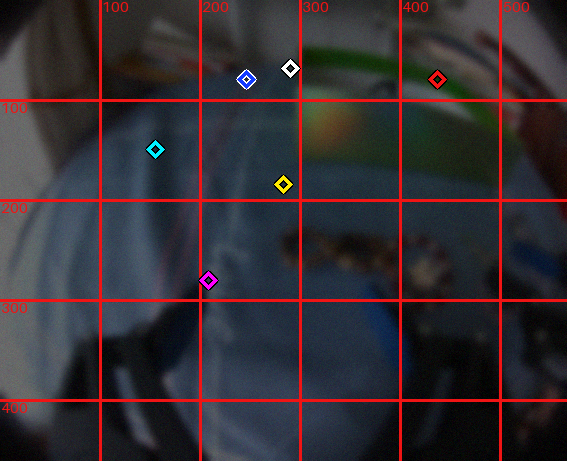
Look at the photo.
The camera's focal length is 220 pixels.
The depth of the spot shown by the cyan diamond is 21.7 centimeters.
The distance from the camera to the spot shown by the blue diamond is 33.1 centimeters.
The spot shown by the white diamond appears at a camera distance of 40.7 centimeters.
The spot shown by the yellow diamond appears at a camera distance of 17.9 centimeters.
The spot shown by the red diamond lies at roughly 23.8 centimeters from the camera.
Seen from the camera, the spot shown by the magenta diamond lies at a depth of 13.3 centimeters.
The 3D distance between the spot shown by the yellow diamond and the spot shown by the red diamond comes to 34.3 centimeters.
